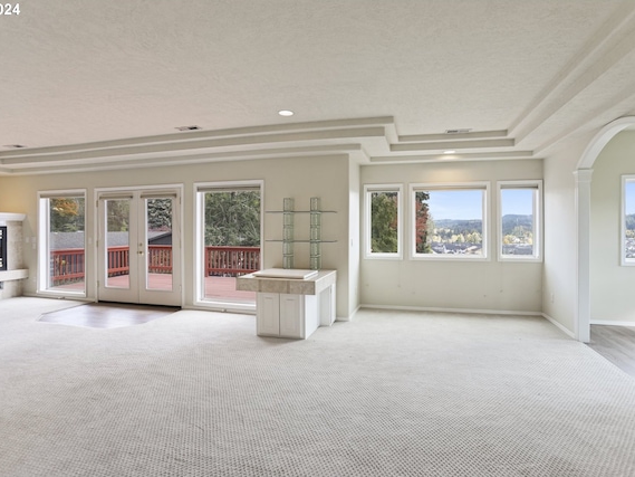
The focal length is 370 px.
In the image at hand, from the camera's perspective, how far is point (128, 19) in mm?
2315

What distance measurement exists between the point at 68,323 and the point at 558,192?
7.03m

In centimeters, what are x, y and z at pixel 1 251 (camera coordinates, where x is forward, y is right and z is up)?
(703, -590, -25)

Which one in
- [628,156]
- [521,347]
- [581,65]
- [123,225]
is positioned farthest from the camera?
[123,225]

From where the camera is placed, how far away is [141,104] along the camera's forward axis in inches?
152

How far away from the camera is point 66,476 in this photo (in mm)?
2042

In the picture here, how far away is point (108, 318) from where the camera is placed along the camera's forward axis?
5.53 meters

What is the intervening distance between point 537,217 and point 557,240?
0.73m

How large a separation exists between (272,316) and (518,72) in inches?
142

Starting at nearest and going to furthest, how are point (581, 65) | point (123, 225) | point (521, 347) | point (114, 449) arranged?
point (114, 449)
point (581, 65)
point (521, 347)
point (123, 225)

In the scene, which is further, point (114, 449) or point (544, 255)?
point (544, 255)

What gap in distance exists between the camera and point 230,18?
2.29m

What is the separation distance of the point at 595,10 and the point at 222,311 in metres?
5.52

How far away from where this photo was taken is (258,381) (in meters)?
3.26

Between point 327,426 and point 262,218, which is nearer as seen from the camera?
point 327,426

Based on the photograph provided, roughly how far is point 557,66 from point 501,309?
12.9 ft

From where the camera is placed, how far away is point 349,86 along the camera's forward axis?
333 cm

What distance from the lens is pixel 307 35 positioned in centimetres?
247

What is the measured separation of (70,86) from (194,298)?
3.59 meters

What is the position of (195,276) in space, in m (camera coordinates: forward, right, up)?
(6.08, -1.98, -0.62)

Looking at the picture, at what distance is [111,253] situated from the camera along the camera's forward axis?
6796mm

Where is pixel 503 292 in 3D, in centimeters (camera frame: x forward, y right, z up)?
(574, 294, -84)

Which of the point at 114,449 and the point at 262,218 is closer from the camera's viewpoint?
the point at 114,449
